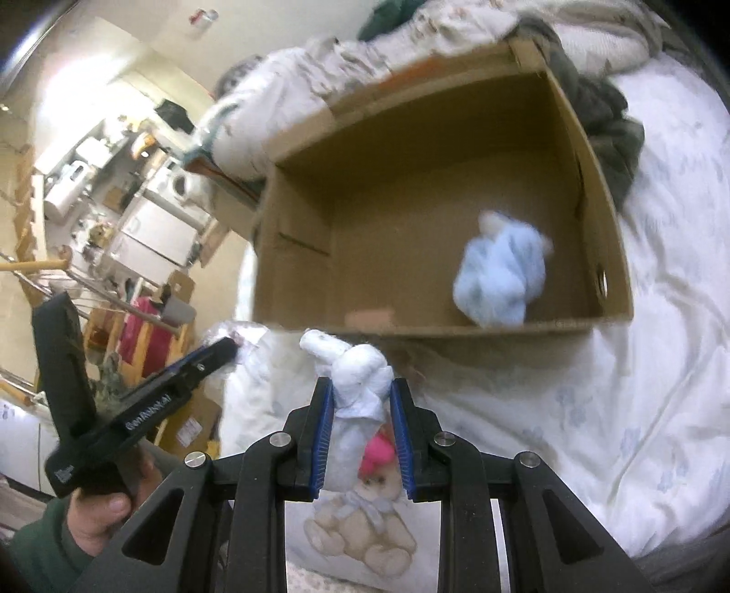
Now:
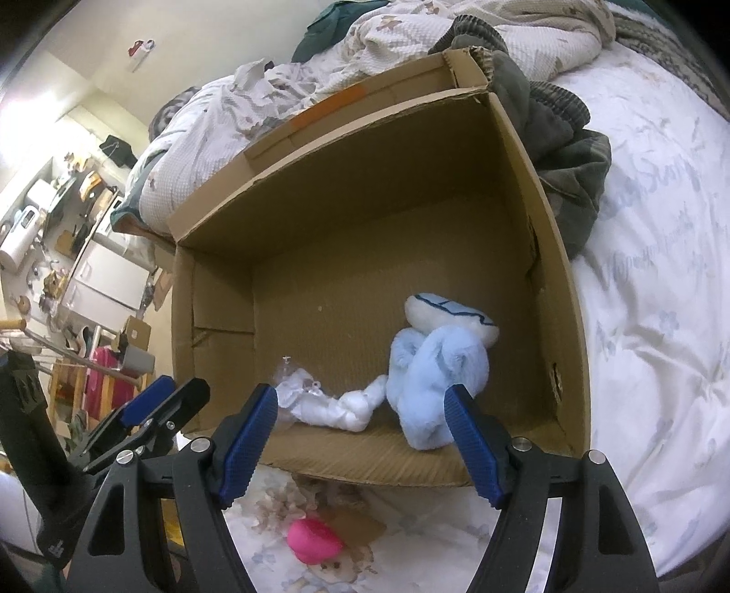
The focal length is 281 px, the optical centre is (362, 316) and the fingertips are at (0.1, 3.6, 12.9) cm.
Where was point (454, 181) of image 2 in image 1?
[517, 138]
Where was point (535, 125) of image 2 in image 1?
[582, 104]
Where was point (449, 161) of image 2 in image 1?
[514, 120]
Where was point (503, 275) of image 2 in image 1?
[555, 211]
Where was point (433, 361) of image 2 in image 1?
[507, 247]
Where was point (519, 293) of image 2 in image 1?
[569, 226]
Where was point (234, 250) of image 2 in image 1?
[322, 177]
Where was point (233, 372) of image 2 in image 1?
[309, 285]
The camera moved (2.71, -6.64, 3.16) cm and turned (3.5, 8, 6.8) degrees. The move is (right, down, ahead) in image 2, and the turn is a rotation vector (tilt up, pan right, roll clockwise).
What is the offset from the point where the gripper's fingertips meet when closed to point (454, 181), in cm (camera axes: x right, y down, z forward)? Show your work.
In image 1: (517, 138)
Lens distortion: too large to triangulate
Depth ≈ 18.6 cm
Right of the camera ≈ 6.9 cm
Down from the camera ≈ -10.1 cm
Offset = (right, down, depth) − fingertips = (6.9, -10.1, 18.6) − (0.1, 3.6, 12.9) = (6.8, -13.7, 5.7) cm
Between the fingers? no
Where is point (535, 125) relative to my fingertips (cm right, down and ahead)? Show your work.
In image 1: (582, 104)
Lens distortion: too large to triangulate
Depth ≈ 15.3 cm
Right of the camera ≈ 13.8 cm
Down from the camera ≈ -15.2 cm
Offset = (right, down, depth) − fingertips = (13.8, -15.2, 15.3) − (0.1, 3.6, 12.9) = (13.7, -18.8, 2.4) cm
Between the fingers? no
